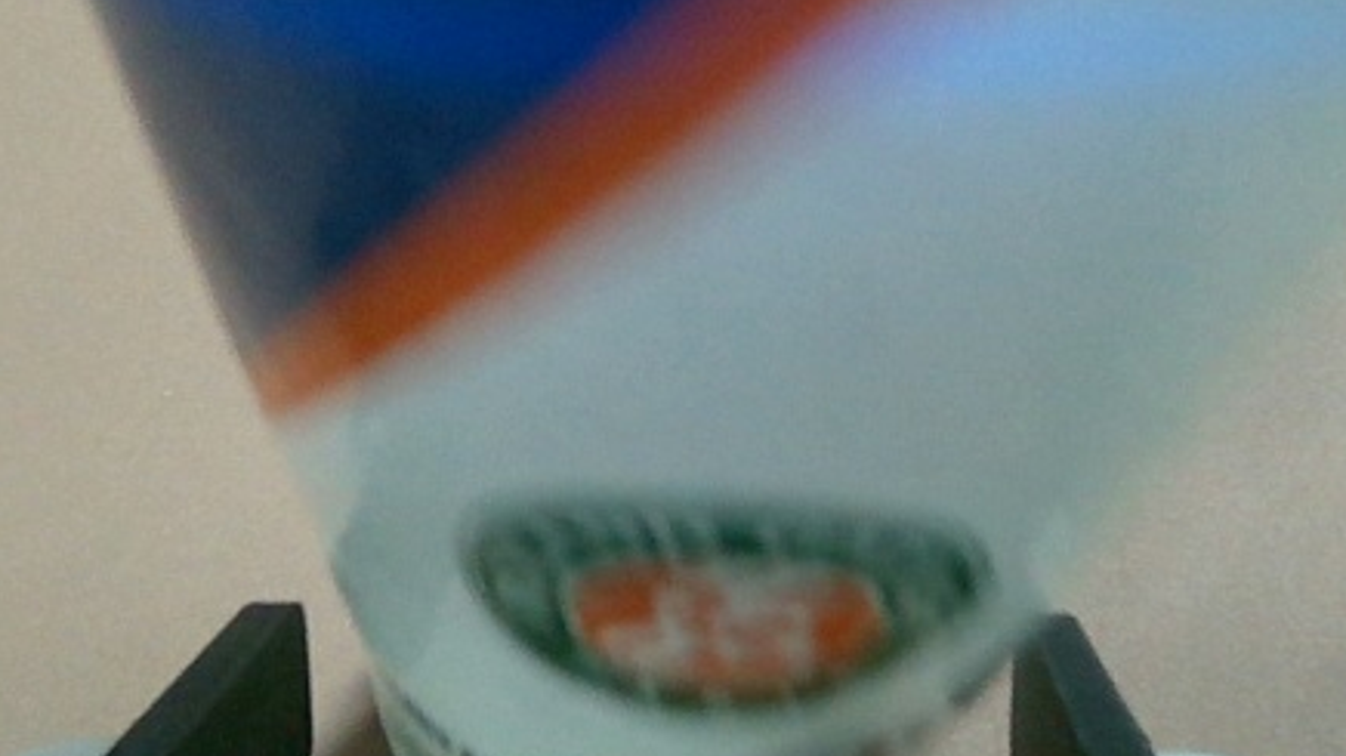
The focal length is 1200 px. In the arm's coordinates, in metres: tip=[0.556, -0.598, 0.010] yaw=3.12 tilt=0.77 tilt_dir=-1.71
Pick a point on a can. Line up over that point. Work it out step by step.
Can: pixel (764, 112)
Where the gripper would land: (666, 699)
Offset right in the picture ≈ 0.004 m
Offset up in the picture ≈ 0.019 m
Picture right, in the arm's axes = (cos(yaw), sin(yaw)) = (cos(3.12), sin(3.12)) = (-1.000, 0.022)
Picture up, in the arm's axes = (-sin(yaw), cos(yaw)) = (-0.022, -1.000)
Move = offset right · picture right + offset up · picture up = 0.004 · (-1.000, 0.022) + 0.019 · (-0.022, -1.000) = (-0.004, -0.019) m
Goal = tip + move = (0.556, -0.598) + (-0.004, -0.019) = (0.552, -0.617) m
Distance to move = √((-0.004)² + (-0.019)²) = 0.019 m
Lined up before moving (within 0.02 m)? 0.019 < 0.02, so yes
